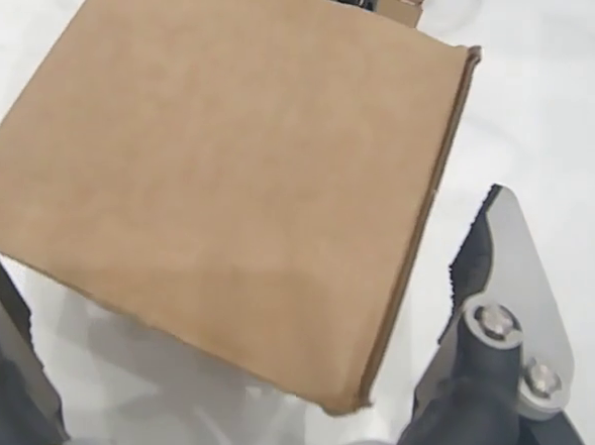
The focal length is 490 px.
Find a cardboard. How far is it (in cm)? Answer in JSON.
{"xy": [220, 155], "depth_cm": 9.7}
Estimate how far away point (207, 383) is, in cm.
15.4
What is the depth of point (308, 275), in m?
0.090
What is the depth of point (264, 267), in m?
0.090
